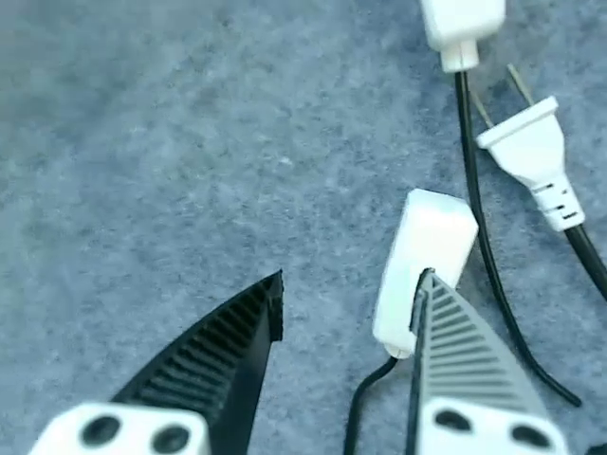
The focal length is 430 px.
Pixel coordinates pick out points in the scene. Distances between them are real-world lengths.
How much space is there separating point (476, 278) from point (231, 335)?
0.095 meters

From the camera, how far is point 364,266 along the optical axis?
164 millimetres

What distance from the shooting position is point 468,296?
0.513 feet

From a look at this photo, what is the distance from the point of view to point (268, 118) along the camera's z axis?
15.9 centimetres

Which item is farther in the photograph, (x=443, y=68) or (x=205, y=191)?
(x=205, y=191)

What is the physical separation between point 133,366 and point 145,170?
9.9 cm

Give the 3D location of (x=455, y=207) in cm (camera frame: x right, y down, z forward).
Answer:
(5.0, -0.7, 14.1)

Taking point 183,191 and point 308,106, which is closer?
point 308,106

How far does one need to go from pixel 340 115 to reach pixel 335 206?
0.108 feet

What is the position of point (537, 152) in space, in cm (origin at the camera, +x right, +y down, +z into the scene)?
(6.9, -2.3, 12.7)

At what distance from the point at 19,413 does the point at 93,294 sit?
0.109m

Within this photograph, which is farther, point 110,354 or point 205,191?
point 110,354

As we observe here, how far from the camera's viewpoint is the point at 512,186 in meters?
0.142

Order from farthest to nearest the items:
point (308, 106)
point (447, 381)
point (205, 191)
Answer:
1. point (205, 191)
2. point (308, 106)
3. point (447, 381)

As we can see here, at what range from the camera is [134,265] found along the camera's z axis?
19.5 cm

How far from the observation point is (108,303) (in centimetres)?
20.5

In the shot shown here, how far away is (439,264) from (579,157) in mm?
54

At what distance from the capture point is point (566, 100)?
5.17 inches

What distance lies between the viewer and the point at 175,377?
0.087 metres

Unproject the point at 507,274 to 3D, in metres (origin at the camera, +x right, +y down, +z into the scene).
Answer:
(0.072, 0.016, 0.150)

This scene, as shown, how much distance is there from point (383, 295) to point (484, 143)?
61 millimetres

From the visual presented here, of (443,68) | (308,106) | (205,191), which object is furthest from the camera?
(205,191)

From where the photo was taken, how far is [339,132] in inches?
6.03
